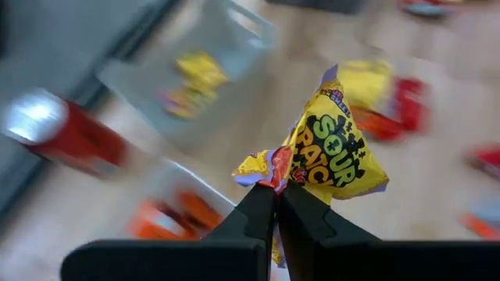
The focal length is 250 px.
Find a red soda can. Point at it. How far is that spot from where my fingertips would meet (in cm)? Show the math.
Where the fingertips would meet: at (275, 187), depth ≈ 11.0 cm
Red soda can: at (51, 126), depth ≈ 23.9 cm
Forward = object depth - fingertip depth = 23.9 - 11.0 = 12.9 cm
Right of the fingertips ≈ -20.2 cm
Down from the fingertips ≈ -3.5 cm
Straight-line distance = √(forward² + right² + down²) = √(12.9² + (-20.2)² + (-3.5)²) = 24.2 cm
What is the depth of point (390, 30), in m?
0.39
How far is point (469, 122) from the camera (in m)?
0.32
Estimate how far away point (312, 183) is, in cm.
11.1
